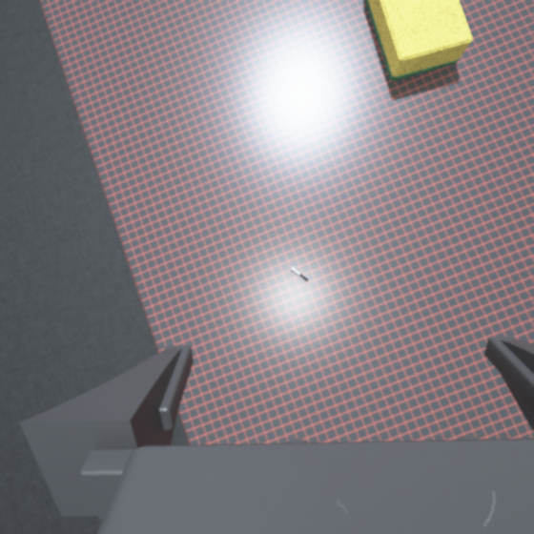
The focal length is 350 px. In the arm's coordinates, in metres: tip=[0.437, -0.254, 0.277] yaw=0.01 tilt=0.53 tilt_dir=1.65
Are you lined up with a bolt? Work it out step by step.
Bolt: at (298, 273)
Where the gripper would land: (309, 321)
Gap right in the image ≈ -0.009 m
Gap up in the image ≈ 0.045 m
Image right, in the arm's axes = (cos(yaw), sin(yaw)) = (cos(0.01), sin(0.01)) = (1.000, 0.010)
Image up, in the arm's axes = (-sin(yaw), cos(yaw)) = (-0.010, 1.000)
Move = gap right * image right + gap up * image up = -0.009 * (1.000, 0.010) + 0.045 * (-0.010, 1.000) = (-0.009, 0.045) m
Target = tip + move = (0.437, -0.254) + (-0.009, 0.045) = (0.428, -0.209) m
Length of the move = sqrt((-0.009)^2 + 0.045^2) = 0.046 m
Lined up (within 0.02 m)? 0.046 >= 0.02, so no
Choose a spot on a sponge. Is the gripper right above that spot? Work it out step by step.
Sponge: at (419, 34)
Where the gripper would land: (309, 321)
Gap right in the image ≈ 0.108 m
Gap up in the image ≈ 0.253 m
Image right, in the arm's axes = (cos(yaw), sin(yaw)) = (cos(0.01), sin(0.01)) = (1.000, 0.010)
Image up, in the arm's axes = (-sin(yaw), cos(yaw)) = (-0.010, 1.000)
Move = gap right * image right + gap up * image up = 0.108 * (1.000, 0.010) + 0.253 * (-0.010, 1.000) = (0.105, 0.254) m
Target = tip + move = (0.437, -0.254) + (0.105, 0.254) = (0.542, 0.000) m
Length of the move = sqrt(0.105^2 + 0.254^2) = 0.275 m
Lined up (within 0.02 m)? 0.275 >= 0.02, so no
